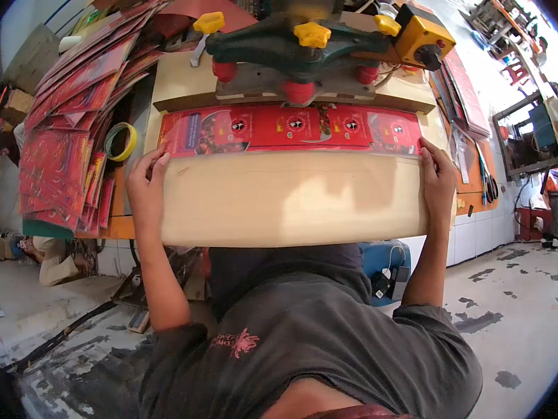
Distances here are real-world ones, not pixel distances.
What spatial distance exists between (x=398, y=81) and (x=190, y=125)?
18.57 inches

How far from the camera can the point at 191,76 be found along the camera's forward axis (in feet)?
1.204

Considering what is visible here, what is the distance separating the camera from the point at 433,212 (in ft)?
1.103

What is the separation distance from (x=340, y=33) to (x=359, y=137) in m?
0.206

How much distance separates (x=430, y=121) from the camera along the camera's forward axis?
0.379m

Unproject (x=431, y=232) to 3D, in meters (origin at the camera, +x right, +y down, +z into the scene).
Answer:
(0.307, 0.049, 0.349)

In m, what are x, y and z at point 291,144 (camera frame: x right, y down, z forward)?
(0.022, -0.113, 0.364)

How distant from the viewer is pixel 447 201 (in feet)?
1.042

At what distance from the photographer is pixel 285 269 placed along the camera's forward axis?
49.6 cm

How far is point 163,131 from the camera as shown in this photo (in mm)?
368

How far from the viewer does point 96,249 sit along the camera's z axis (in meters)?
1.179

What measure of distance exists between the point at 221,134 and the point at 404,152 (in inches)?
14.04

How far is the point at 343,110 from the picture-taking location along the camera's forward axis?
0.375 metres

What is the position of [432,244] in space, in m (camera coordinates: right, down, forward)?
(0.311, 0.072, 0.348)

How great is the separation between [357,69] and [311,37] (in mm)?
132

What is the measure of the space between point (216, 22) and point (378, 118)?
0.344 meters

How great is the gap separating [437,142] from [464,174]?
0.115 m

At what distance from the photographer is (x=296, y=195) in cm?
36.2
